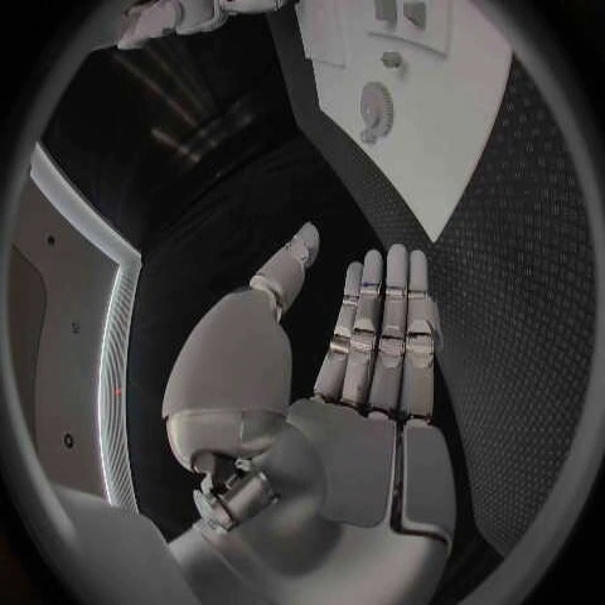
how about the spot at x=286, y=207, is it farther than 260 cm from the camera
no
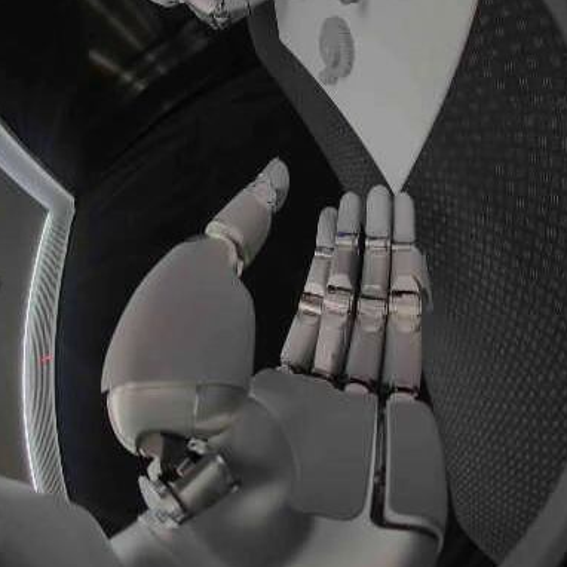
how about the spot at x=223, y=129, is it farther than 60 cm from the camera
yes
